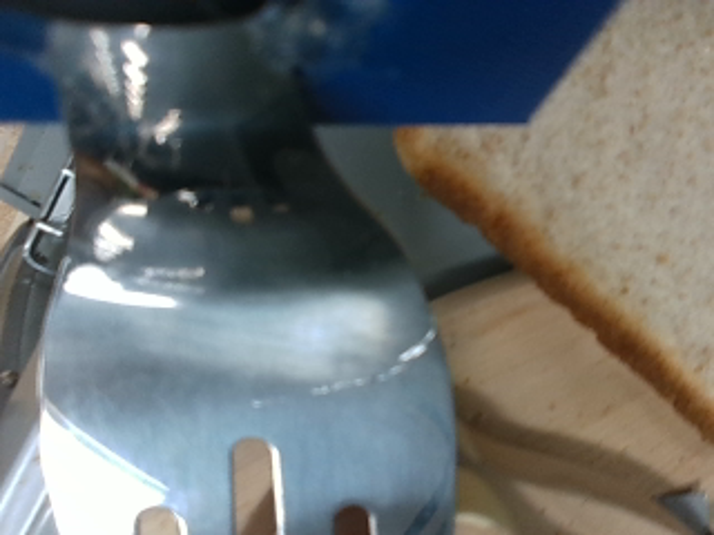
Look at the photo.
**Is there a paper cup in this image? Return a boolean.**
False

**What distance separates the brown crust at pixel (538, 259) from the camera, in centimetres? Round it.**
13

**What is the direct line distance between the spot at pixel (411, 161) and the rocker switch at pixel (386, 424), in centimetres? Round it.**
Not found.

